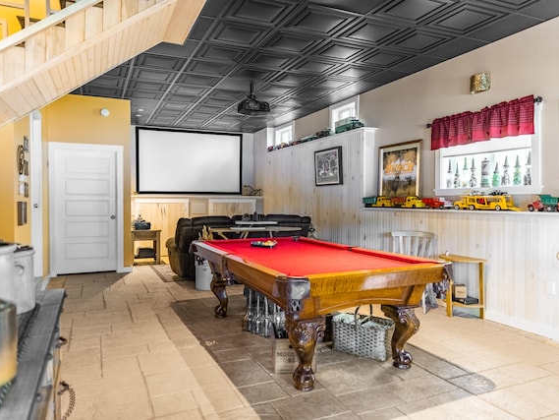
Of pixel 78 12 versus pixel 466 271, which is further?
pixel 466 271

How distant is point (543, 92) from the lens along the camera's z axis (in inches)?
158

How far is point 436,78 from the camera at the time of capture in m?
5.21

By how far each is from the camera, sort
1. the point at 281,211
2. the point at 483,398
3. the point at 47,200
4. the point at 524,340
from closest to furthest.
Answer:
the point at 483,398
the point at 524,340
the point at 47,200
the point at 281,211

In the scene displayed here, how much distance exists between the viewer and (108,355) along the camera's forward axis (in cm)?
333

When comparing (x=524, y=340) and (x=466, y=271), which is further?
(x=466, y=271)

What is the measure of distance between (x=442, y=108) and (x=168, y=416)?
14.6 feet

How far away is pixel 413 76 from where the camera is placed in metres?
5.59

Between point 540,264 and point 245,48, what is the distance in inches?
145

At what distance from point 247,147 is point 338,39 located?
658 cm

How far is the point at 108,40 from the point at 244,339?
265cm

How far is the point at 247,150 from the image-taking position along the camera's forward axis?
10896 mm

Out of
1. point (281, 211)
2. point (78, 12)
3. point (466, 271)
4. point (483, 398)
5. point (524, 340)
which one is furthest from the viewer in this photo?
point (281, 211)

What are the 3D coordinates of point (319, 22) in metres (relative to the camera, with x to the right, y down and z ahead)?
(0.38, -1.78, 4.06)

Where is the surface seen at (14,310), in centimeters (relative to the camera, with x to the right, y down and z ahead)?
(-44, 17, 72)

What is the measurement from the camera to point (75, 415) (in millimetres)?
2377

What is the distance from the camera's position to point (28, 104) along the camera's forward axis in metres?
3.67

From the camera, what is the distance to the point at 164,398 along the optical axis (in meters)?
2.59

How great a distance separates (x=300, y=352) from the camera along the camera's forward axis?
2.63m

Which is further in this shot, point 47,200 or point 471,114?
point 47,200

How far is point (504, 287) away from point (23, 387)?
14.4 ft

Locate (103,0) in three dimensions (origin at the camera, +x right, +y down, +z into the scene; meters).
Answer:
(-1.28, -1.53, 3.17)

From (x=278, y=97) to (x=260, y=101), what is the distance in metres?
0.58
